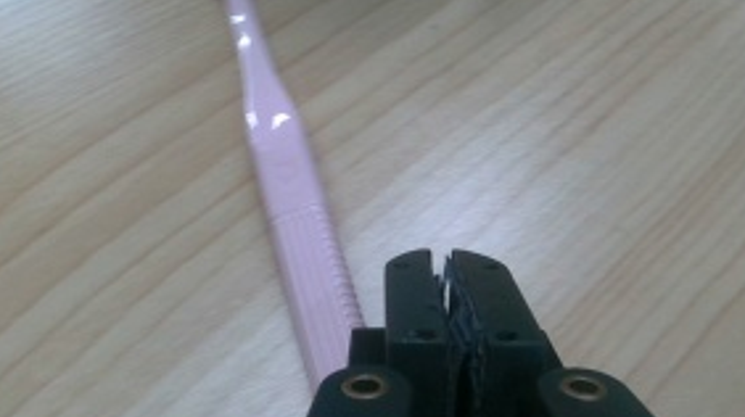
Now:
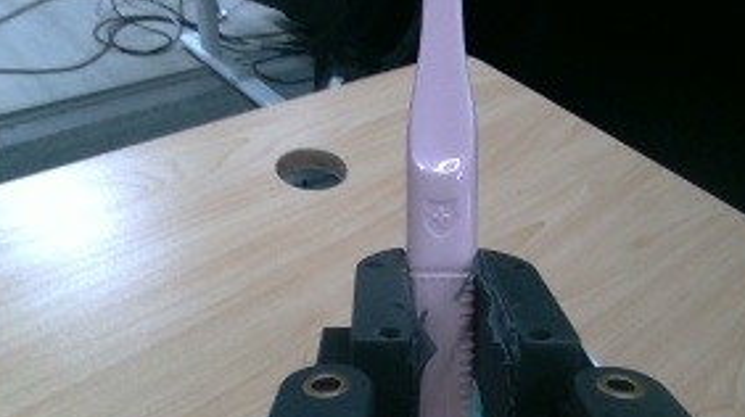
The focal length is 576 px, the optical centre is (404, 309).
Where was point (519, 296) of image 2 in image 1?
on the gripper
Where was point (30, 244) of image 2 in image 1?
out of view
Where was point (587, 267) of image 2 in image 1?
out of view
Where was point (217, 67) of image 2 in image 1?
out of view
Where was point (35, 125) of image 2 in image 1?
out of view
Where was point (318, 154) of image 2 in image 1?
out of view
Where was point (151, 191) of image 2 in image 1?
out of view
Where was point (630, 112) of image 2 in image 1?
out of view
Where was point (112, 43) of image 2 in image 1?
out of view
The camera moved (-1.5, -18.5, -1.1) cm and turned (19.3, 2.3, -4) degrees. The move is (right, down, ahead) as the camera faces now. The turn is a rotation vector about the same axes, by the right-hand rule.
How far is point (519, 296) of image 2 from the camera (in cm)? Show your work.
In image 1: it moves with the camera, so can't triangulate
Estimated depth ≈ 9.0 cm
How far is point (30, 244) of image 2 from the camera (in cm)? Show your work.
In image 1: out of view, so can't triangulate
Estimated depth ≈ 31.1 cm
